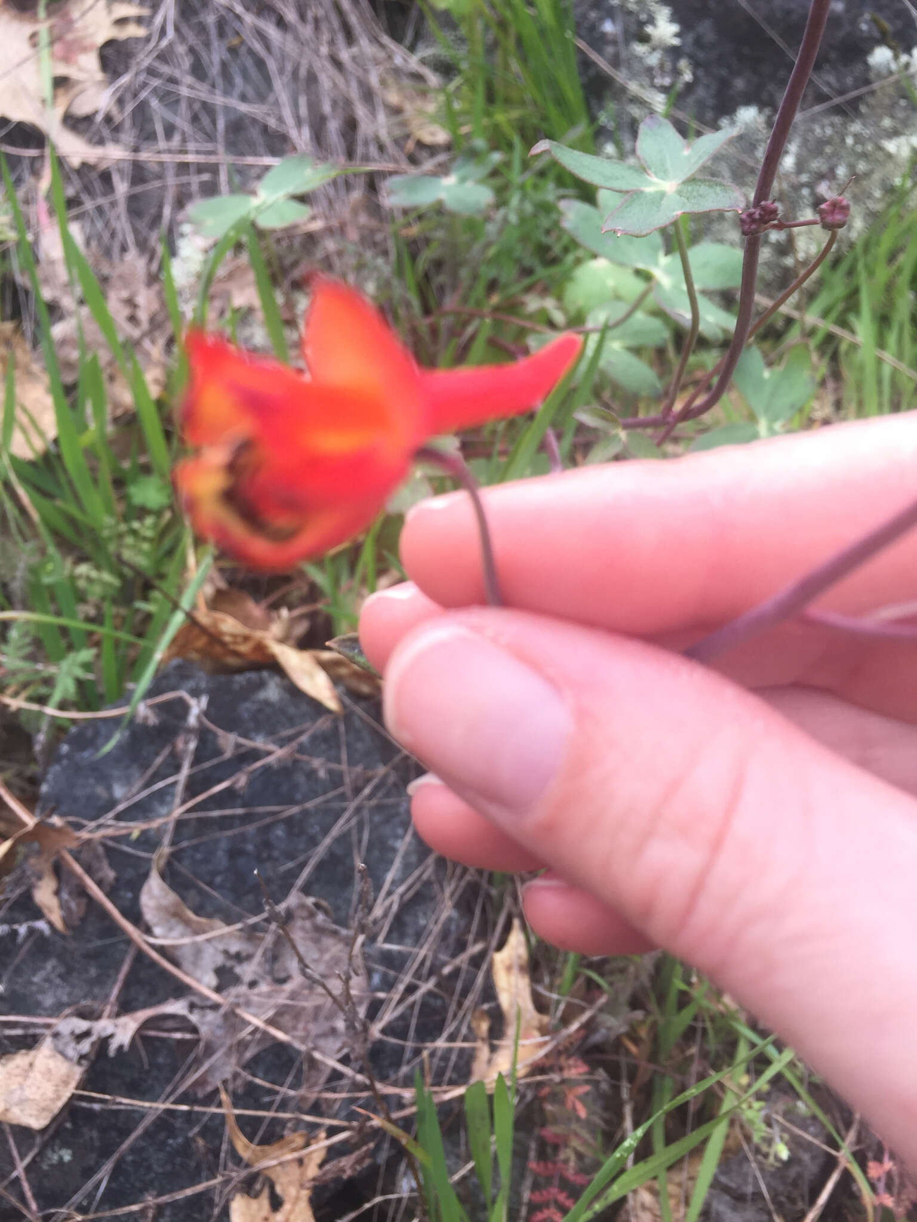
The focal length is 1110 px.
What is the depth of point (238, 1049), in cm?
26.8
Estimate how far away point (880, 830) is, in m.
0.187
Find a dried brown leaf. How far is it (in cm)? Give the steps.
Position in the image: (257, 977)
Endpoints: (144, 918), (354, 1015)
Size in the image = sqrt((354 - 144)**2 + (1015 - 918)**2) = 231 px
Physical size ~ 5.7 cm
Distance = focal length * physical size / size in the image = 1110 * 5.7 / 231 = 27.4 cm
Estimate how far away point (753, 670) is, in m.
0.251
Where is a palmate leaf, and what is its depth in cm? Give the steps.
Position in the image: (652, 179)
Endpoints: (532, 151), (737, 188)
Size in the image = sqrt((737 - 532)**2 + (188 - 151)**2) = 208 px
Physical size ~ 4.5 cm
Distance = focal length * physical size / size in the image = 1110 * 4.5 / 208 = 24.0 cm
